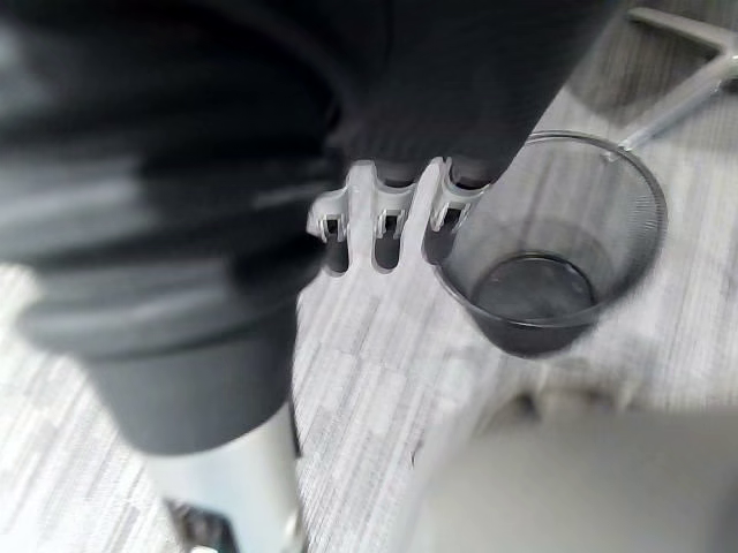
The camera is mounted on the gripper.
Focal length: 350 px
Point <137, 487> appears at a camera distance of 757 millimeters.
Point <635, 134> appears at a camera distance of 558 millimeters.
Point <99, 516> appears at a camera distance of 776 millimeters.
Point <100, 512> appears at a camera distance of 778 millimeters.
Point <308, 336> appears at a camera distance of 710 millimeters.
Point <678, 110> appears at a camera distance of 535 millimeters.
